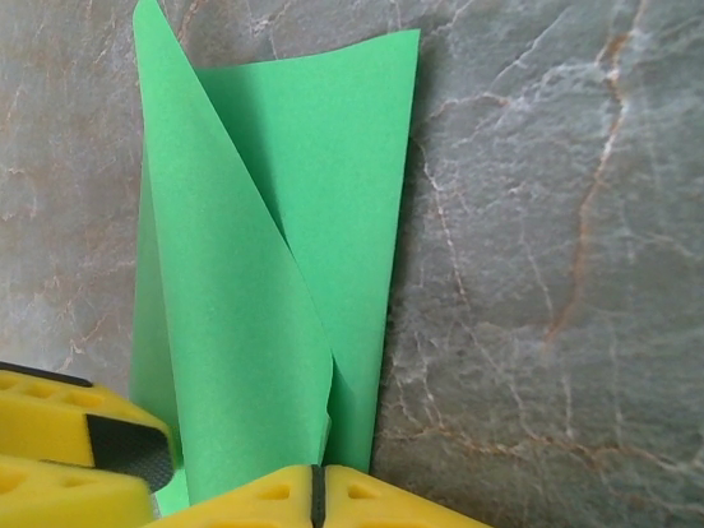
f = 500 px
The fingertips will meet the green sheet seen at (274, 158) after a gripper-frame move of 9 mm to the left, 55 mm up and 30 mm forward.
